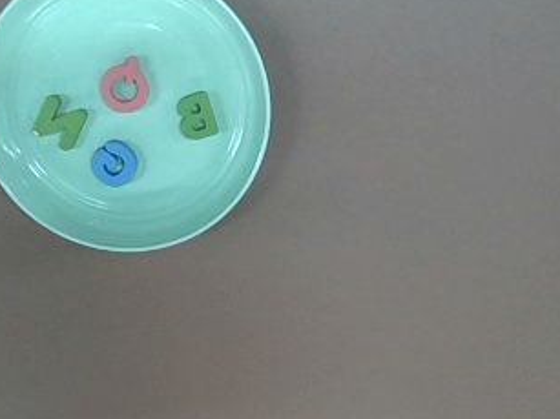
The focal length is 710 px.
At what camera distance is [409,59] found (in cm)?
49.0

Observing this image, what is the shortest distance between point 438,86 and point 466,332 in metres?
0.193

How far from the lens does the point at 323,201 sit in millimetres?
517

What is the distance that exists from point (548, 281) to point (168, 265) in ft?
0.943

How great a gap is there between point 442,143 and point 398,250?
85mm

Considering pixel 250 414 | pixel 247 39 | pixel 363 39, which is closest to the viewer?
pixel 247 39

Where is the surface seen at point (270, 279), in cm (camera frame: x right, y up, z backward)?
(-0.7, -5.3, -53.2)

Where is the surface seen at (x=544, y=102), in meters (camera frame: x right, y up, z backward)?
(0.185, 0.074, -0.504)

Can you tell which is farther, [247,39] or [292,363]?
[292,363]

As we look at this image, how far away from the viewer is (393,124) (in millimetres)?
503

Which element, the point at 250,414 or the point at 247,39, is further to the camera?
the point at 250,414

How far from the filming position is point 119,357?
54.4cm

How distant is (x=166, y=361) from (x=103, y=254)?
0.100 metres

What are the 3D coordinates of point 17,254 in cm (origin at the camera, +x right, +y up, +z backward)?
(-19.6, -3.3, -51.5)

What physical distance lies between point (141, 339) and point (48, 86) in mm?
203

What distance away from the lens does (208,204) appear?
0.498 meters

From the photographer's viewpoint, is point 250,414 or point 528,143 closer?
point 528,143

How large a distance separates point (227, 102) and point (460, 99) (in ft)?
0.534

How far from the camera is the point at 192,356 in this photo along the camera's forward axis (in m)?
0.547

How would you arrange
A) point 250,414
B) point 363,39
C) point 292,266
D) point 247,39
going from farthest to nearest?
point 250,414 > point 292,266 > point 363,39 > point 247,39

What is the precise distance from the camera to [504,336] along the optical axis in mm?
557

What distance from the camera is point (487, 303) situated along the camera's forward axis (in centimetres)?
54.7

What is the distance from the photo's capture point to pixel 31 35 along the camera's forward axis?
46.4 centimetres
